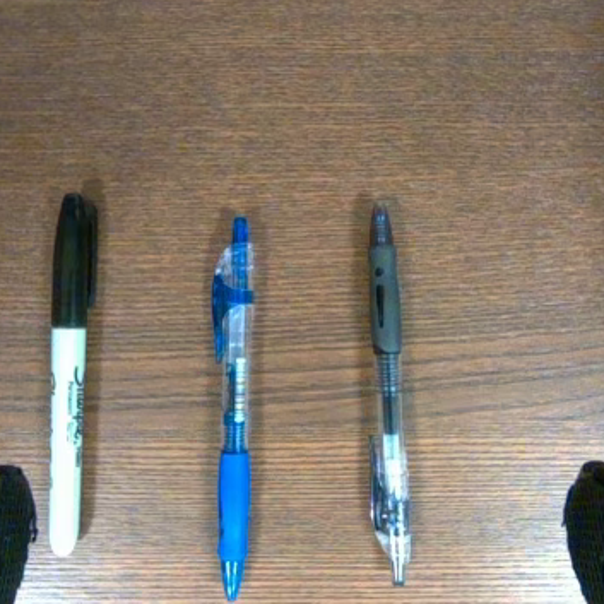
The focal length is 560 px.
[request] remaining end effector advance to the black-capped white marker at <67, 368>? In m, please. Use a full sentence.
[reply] Ignoring sideways offset, the black-capped white marker at <67, 368> is ahead of the fingertips along the gripper's axis by 0.101 m.
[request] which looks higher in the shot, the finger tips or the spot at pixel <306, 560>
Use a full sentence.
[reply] The finger tips are higher in the shot.
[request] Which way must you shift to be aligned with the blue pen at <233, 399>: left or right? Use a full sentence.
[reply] With respect to the fingers, the blue pen at <233, 399> is located on the left.
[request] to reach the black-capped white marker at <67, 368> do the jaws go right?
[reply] no
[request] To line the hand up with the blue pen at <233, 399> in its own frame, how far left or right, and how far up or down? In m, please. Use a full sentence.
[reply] The sideways and vertical offset from the gripper's axis to the blue pen at <233, 399> is 0.027 m to the left and 0.054 m down.
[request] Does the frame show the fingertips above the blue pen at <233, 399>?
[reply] No.
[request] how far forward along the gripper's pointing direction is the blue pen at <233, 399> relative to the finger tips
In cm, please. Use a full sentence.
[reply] The remaining forward travel before the fingers are even with the blue pen at <233, 399> is 9.9 cm.
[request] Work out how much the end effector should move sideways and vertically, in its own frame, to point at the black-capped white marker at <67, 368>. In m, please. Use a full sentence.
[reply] The in-plane displacement from the gripper axis to the black-capped white marker at <67, 368> amounts to 0.088 m to the left and 0.042 m down.
